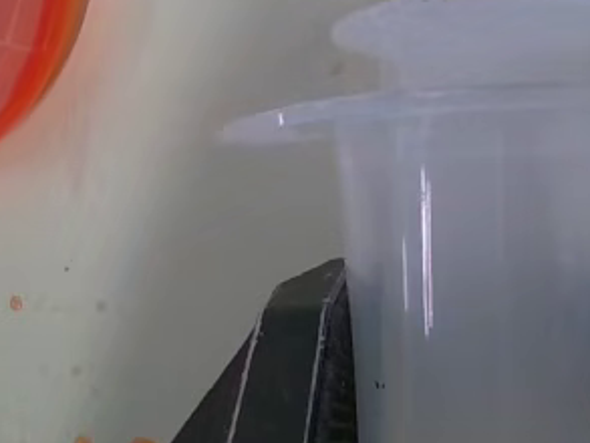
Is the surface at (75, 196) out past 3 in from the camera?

yes

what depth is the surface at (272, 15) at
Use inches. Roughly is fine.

about 4 in

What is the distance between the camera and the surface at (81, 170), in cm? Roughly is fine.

about 13 cm

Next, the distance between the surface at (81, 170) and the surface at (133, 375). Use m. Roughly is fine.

about 0.03 m

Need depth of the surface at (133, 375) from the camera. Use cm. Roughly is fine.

about 13 cm

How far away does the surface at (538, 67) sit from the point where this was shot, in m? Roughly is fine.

about 0.07 m

